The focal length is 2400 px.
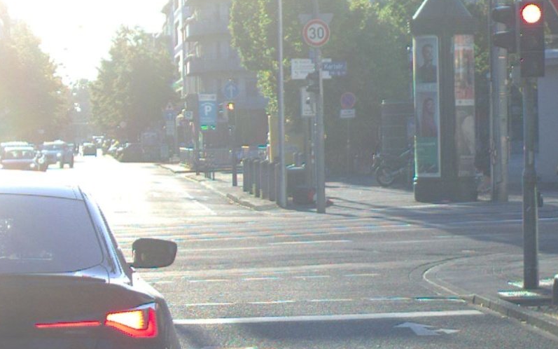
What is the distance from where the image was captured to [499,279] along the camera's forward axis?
27442 mm

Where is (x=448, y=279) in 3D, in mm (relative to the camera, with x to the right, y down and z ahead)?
(1984, 1217, 28148)

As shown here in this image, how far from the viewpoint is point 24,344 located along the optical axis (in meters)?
8.67

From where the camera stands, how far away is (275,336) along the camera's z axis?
19535mm

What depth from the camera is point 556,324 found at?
2126 centimetres

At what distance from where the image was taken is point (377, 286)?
26.7 meters

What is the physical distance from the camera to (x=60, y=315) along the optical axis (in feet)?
27.7

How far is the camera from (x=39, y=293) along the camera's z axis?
843 centimetres

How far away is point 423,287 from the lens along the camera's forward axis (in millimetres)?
26741

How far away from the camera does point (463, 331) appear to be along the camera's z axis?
20374 mm
